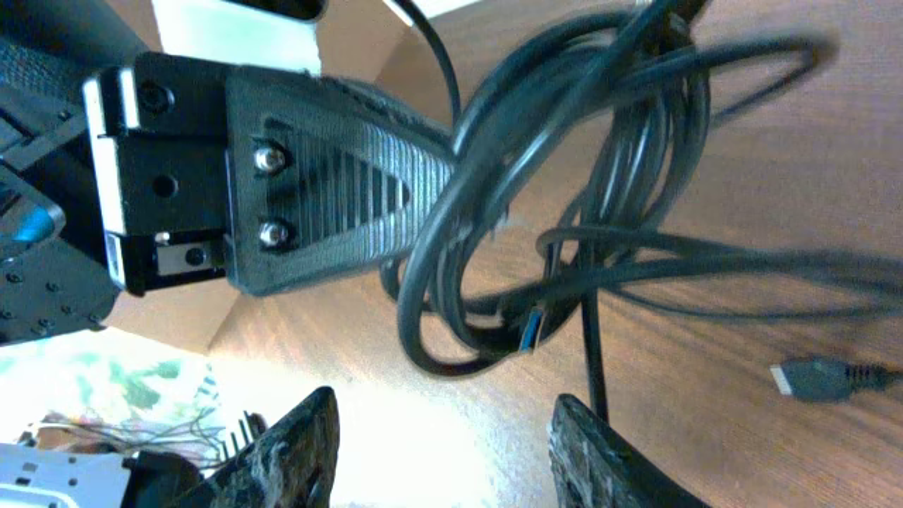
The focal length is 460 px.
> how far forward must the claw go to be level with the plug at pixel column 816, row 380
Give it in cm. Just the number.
11.2
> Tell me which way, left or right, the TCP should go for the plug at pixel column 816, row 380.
right
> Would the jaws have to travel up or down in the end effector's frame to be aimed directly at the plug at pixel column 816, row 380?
down
